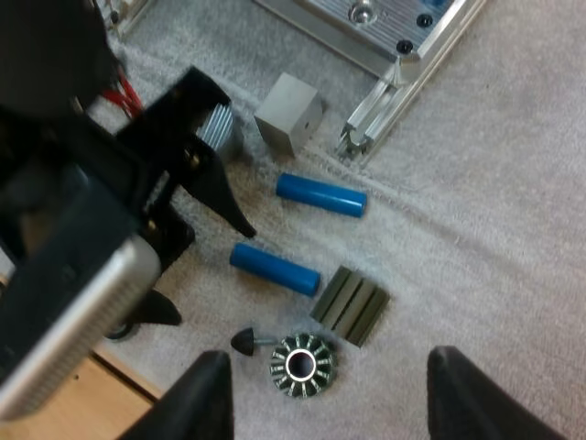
[request] Picture a shutter sliding up over the image from the bottom. Which gets covered first: the blue cylinder located at (267,266) or the block located at (289,115)?
[reply] the blue cylinder
[request] In image coordinates where y increases downward, which object has the bigger y value: the blue cylinder located at (267,266) or the block located at (289,115)?
[reply] the blue cylinder
